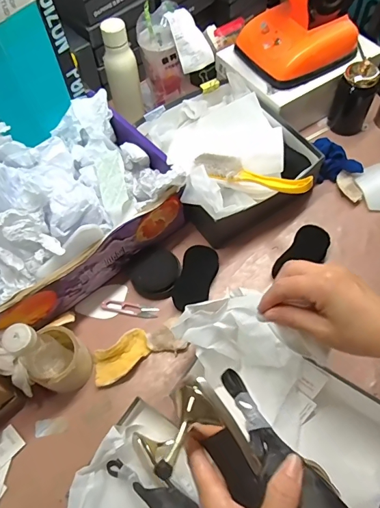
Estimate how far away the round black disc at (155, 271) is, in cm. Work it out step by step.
Edge pixels: (156, 249), (155, 300)
Physical size: about 9.4 cm
Apparent size = sqrt((156 - 155)^2 + (300 - 249)^2) = 51 px
Focal length: about 390 px
Distance from the camera = focal length * physical size / apparent size = 390 * 9.4 / 51 = 71.9 cm
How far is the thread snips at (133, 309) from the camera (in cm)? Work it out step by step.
Edge pixels: (101, 304), (157, 314)
Physical size: about 10.4 cm
Apparent size = sqrt((157 - 101)^2 + (314 - 304)^2) = 57 px
Distance from the camera = focal length * physical size / apparent size = 390 * 10.4 / 57 = 71.2 cm
